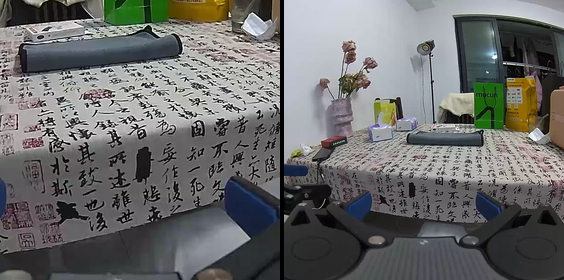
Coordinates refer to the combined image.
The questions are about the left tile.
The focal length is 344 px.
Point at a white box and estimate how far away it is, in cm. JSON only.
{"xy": [56, 31], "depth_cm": 82.4}
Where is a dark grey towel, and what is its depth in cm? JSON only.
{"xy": [100, 54], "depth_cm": 59.4}
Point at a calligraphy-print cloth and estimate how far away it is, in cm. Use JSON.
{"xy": [164, 120], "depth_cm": 38.9}
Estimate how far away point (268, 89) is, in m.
0.47
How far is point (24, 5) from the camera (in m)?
1.67
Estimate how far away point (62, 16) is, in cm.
177.8
